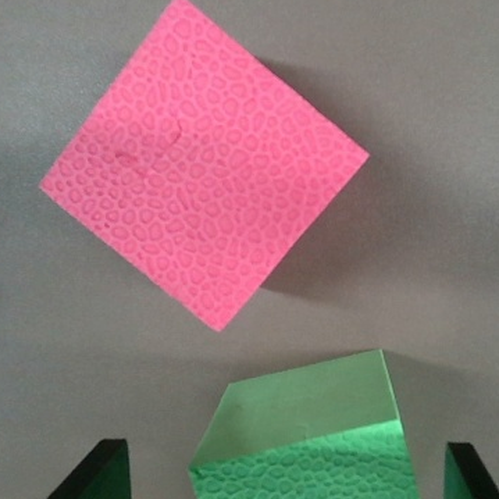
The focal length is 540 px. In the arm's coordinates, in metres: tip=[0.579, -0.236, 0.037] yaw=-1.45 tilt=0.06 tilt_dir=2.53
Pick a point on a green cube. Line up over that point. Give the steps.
Green cube: pixel (314, 485)
Where the gripper would land: (286, 472)
Gap right in the picture ≈ 0.010 m
Gap up in the picture ≈ 0.007 m, after correcting for the viewing angle (in raw pixels, the point is below the landing spot)
Picture right, in the arm's axes = (cos(yaw), sin(yaw)) = (cos(-1.45), sin(-1.45)) = (0.121, -0.993)
Picture up, in the arm's axes = (-sin(yaw), cos(yaw)) = (0.993, 0.121)
Move = gap right × picture right + gap up × picture up = 0.010 × (0.121, -0.993) + 0.007 × (0.993, 0.121) = (0.008, -0.009) m
New position = tip + move = (0.579, -0.236) + (0.008, -0.009) = (0.587, -0.245) m
Distance to move = √(0.008² + (-0.009)²) = 0.012 m
Lined up before moving (within 0.02 m)? 0.012 < 0.02, so yes
